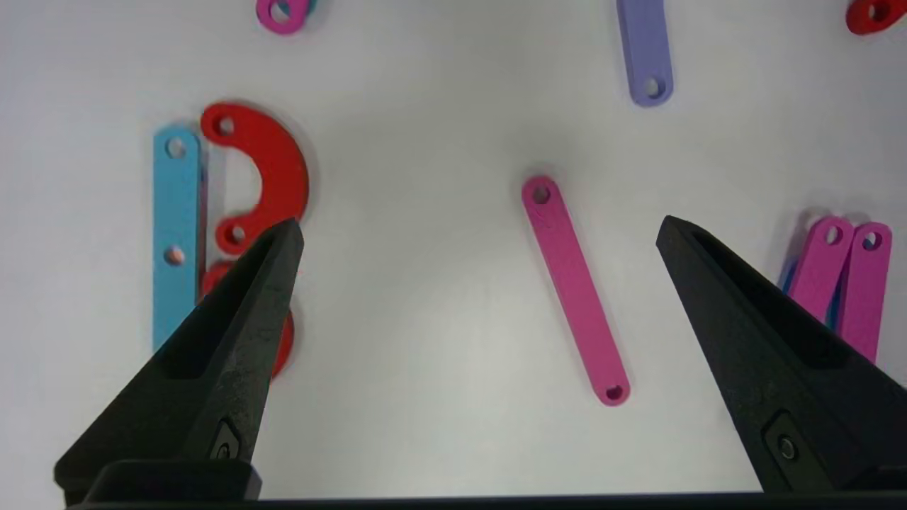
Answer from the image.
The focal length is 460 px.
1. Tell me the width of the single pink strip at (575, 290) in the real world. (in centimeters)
The real-world width of the single pink strip at (575, 290) is close to 1.9 centimetres.
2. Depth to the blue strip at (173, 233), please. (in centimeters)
In this image, the depth of the blue strip at (173, 233) is roughly 21.2 centimetres.
